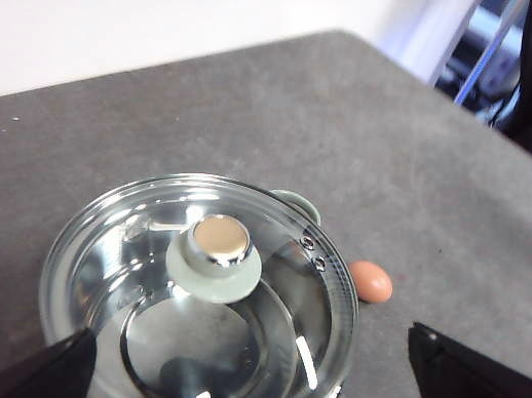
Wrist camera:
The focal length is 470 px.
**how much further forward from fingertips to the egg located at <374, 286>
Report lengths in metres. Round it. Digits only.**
0.37

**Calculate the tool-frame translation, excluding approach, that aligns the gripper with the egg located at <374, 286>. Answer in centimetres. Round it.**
right by 14, down by 16

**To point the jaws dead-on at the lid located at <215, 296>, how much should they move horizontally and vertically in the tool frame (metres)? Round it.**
left by 0.03, down by 0.07

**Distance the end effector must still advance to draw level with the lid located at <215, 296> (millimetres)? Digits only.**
175

